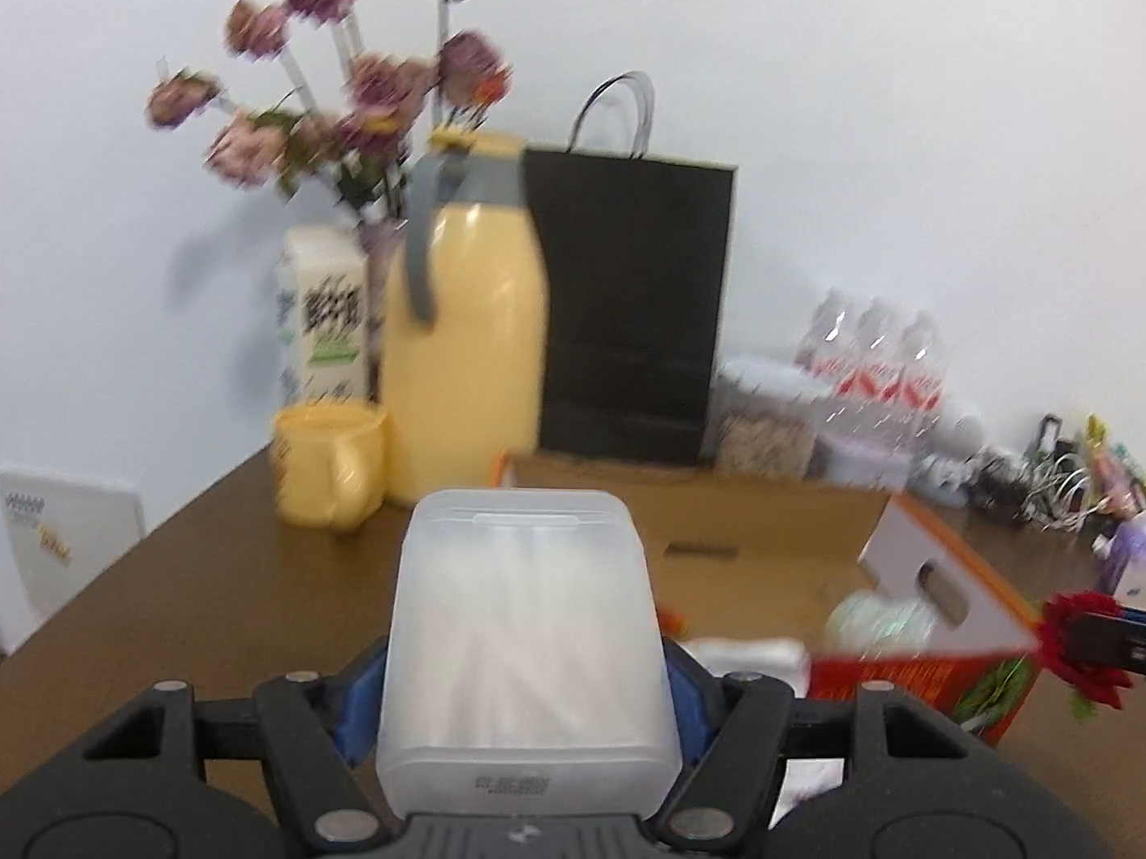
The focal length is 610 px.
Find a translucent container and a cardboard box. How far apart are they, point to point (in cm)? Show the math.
Translucent container: pixel (528, 692), depth ≈ 11.4 cm
Cardboard box: pixel (744, 556), depth ≈ 46.5 cm
Gap across the image ≈ 17.5 cm
Depth gap = 46.5 − 11.4 = 35.1 cm
Straight-line distance = √(gap across the image² + depth gap²) = √(17.5² + 35.1²) = 39.2 cm
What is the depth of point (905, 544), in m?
0.405
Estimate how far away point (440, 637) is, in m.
0.122
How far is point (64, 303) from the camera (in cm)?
72.7
